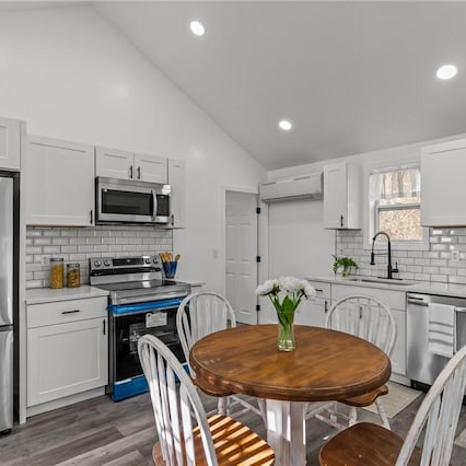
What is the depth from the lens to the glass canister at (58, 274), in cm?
331.8
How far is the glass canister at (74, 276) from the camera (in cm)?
343.0
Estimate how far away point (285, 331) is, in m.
1.86
